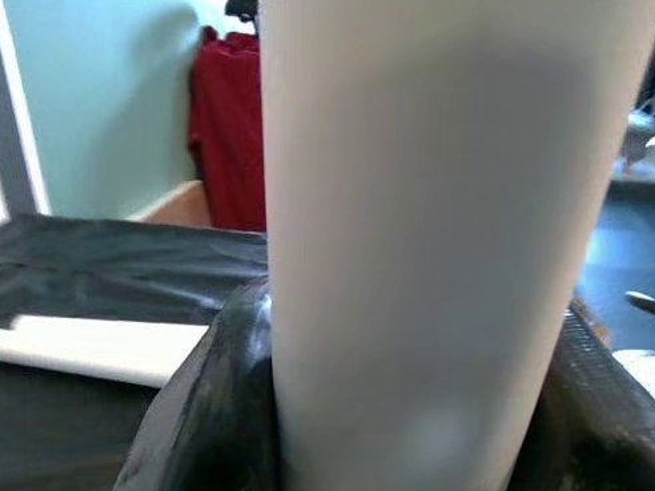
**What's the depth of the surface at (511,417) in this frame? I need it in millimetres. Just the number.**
60

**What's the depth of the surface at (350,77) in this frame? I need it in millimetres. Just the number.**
52

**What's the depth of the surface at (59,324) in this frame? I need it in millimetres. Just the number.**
589

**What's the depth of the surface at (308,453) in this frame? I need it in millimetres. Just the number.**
65

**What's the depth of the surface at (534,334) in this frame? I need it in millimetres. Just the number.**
56

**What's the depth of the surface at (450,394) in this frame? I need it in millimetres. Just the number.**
56

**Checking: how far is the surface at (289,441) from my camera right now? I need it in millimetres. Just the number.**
66

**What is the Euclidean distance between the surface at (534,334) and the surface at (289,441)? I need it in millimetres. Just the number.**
32

